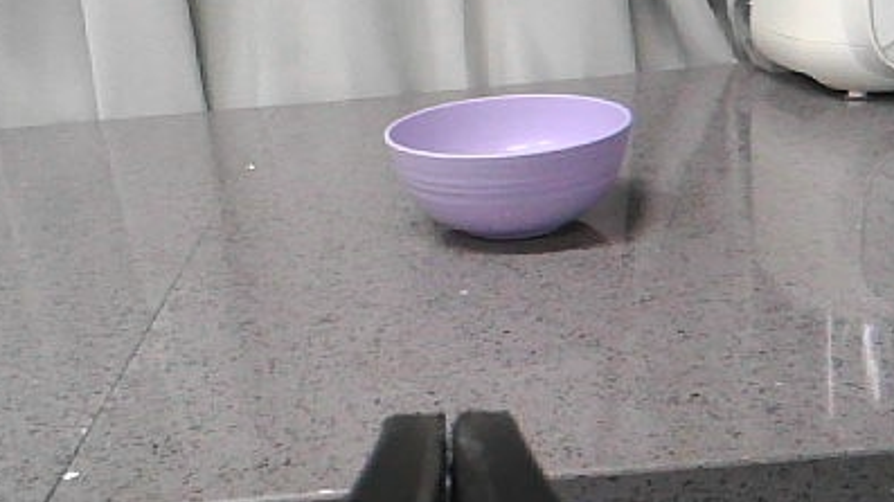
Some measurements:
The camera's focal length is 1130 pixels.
Query: Looking down the gripper's axis, how far ahead of the tips is the small glossy lavender bowl at (505,167)? No need to be exact.
Result: 422 mm
Query: Lateral offset direction of the small glossy lavender bowl at (505,167) relative to the TCP: left or right?
Result: Right
